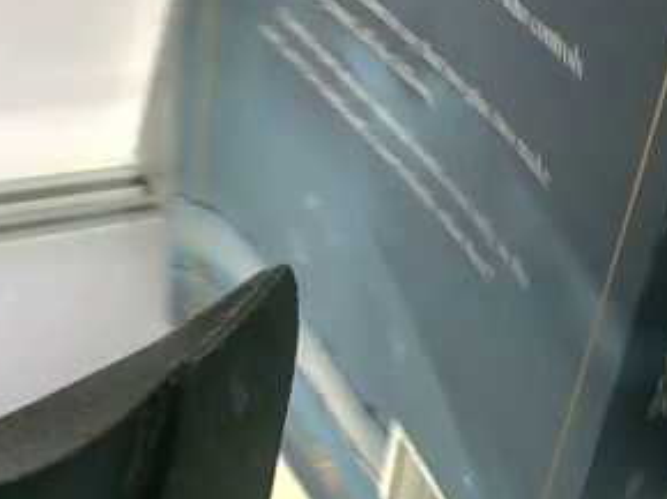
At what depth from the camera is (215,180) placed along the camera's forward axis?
22.6cm

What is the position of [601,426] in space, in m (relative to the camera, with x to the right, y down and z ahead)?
(0.034, 0.023, 0.113)

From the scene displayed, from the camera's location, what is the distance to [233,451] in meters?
0.120

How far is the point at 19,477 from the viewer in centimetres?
7.5

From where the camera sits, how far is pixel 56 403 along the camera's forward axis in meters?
0.099

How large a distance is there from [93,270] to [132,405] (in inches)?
23.52

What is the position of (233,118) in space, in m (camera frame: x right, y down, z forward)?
(-0.022, -0.030, 0.209)

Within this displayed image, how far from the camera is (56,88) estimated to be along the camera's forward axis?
0.602 meters

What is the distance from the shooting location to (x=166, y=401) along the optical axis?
0.323 ft

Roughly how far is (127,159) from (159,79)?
0.106 metres

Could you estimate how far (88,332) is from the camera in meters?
0.642

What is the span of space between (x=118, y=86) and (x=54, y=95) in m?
0.040

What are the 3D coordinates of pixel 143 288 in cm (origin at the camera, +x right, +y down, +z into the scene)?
(-13.2, 2.6, 67.7)

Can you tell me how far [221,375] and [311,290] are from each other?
0.243 feet

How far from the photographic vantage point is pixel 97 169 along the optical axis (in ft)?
2.229

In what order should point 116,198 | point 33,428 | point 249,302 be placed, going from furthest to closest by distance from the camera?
point 116,198 > point 249,302 > point 33,428

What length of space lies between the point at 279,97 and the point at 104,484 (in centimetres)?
11.5

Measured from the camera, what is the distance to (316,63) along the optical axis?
0.551ft

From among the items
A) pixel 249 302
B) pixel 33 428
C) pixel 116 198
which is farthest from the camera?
pixel 116 198

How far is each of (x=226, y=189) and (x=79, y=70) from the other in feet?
1.347

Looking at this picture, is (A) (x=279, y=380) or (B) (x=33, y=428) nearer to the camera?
(B) (x=33, y=428)

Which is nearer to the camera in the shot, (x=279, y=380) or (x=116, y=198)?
(x=279, y=380)
